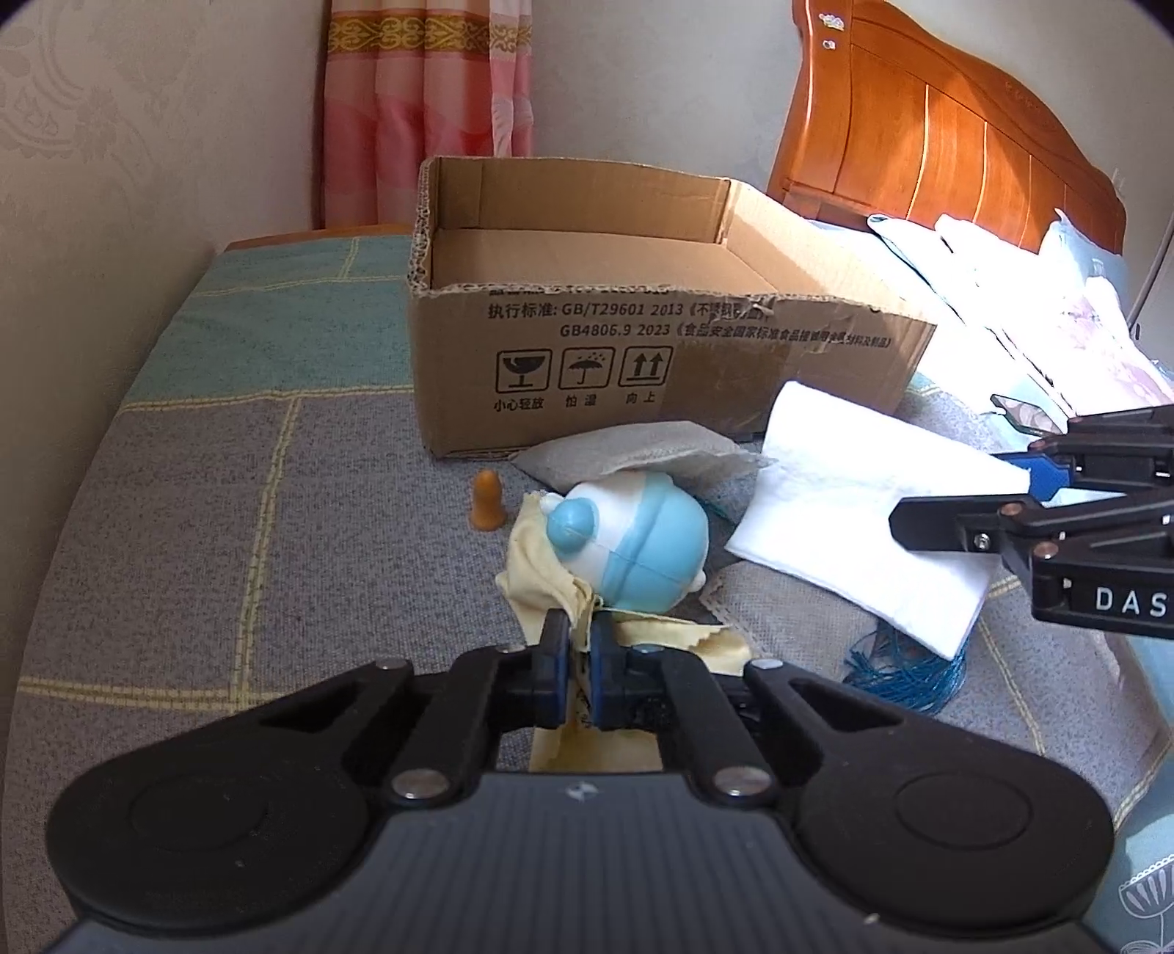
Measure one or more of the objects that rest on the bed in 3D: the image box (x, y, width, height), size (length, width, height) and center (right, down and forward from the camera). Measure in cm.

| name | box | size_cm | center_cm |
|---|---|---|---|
| small orange peg | [470, 469, 37, 62] | [1.2, 1.0, 2.1] | [-3.6, 0.9, 19.6] |

